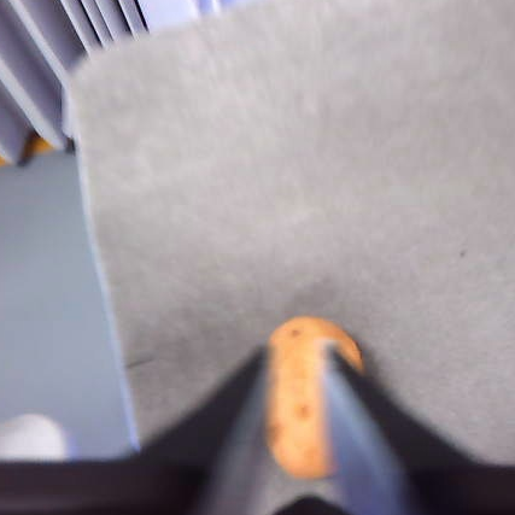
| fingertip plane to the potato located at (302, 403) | 5.5 in |
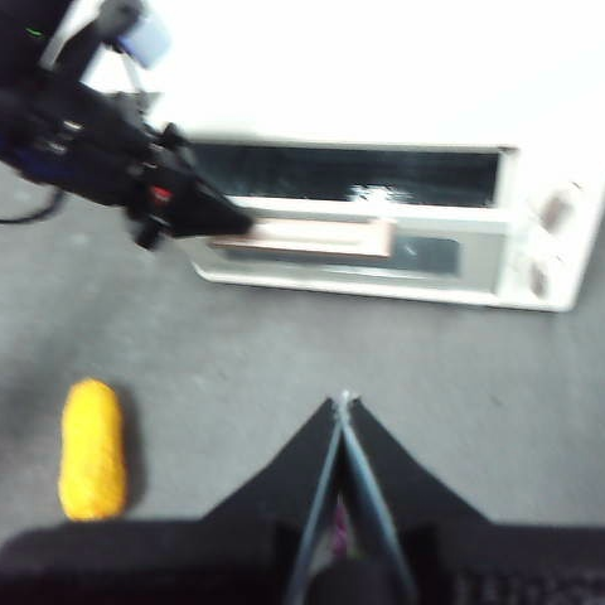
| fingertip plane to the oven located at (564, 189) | 12.0 in |
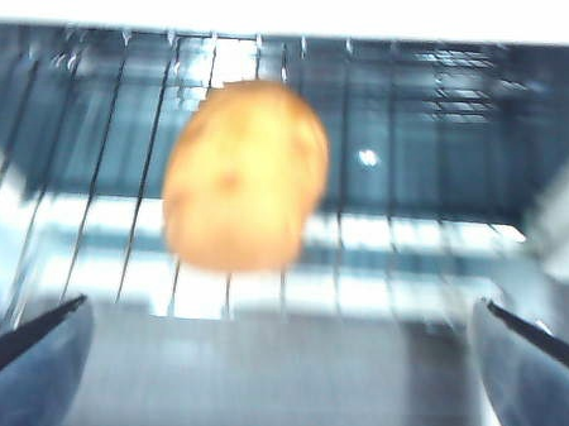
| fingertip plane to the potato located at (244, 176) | 3.5 in |
